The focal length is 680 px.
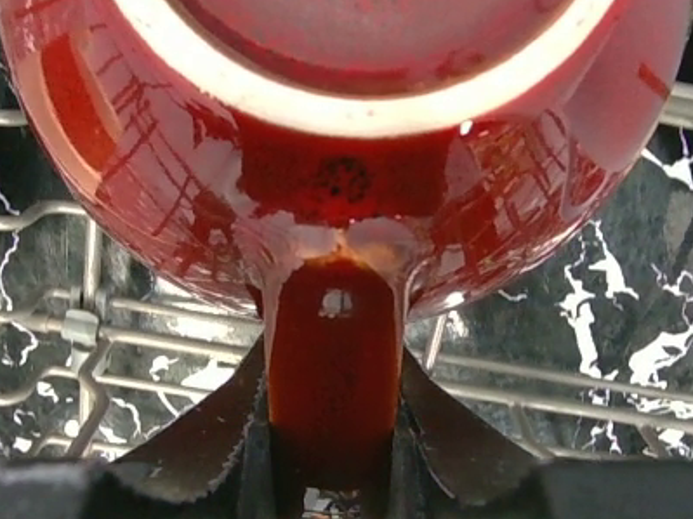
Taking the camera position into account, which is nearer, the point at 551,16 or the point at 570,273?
the point at 551,16

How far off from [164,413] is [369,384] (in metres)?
0.187

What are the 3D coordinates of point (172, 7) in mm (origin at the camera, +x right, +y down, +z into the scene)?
(-20, -29, 79)

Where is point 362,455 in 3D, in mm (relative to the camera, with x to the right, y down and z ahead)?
(2, 29, 101)

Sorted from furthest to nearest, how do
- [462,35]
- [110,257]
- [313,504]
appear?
[110,257] > [313,504] > [462,35]

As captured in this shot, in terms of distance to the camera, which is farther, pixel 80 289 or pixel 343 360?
pixel 80 289

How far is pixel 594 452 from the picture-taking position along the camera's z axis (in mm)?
106

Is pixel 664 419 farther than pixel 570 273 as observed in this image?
No

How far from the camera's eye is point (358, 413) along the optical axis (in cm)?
9.8

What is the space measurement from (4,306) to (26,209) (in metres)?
0.041

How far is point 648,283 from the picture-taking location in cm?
24.5

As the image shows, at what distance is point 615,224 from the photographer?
0.236 metres

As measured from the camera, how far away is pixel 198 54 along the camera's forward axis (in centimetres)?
8.0

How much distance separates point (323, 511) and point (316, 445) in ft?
0.042

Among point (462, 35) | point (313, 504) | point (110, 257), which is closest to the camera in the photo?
point (462, 35)

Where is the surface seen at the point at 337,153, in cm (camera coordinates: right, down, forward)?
(-0.1, -1.3, 8.5)

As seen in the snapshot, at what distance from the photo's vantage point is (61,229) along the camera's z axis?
0.238 m

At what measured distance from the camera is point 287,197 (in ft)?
0.296

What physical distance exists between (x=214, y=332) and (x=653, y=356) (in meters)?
0.165

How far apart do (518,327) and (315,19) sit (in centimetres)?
19.0

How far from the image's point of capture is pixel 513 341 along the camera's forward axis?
0.833ft

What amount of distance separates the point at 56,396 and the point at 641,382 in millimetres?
224

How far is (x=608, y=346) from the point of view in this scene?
255 mm
